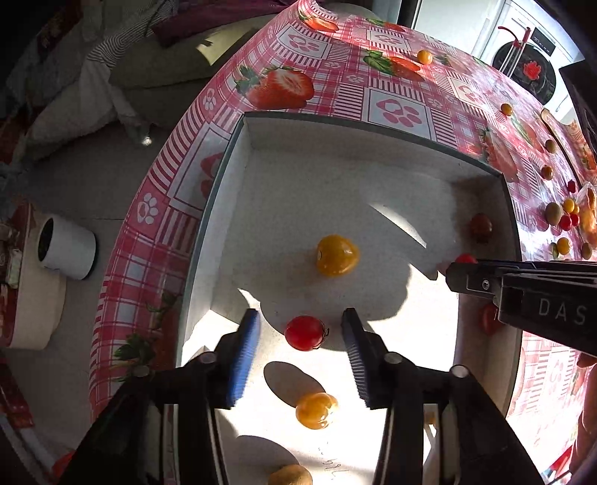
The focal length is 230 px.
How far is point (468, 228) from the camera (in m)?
0.15
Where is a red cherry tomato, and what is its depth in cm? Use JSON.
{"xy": [305, 333], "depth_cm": 11.4}
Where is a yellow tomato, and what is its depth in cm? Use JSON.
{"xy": [337, 254], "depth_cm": 12.1}
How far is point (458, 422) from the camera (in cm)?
4.2
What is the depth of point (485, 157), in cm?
17.2
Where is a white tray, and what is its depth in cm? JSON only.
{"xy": [284, 179], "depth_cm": 15.7}
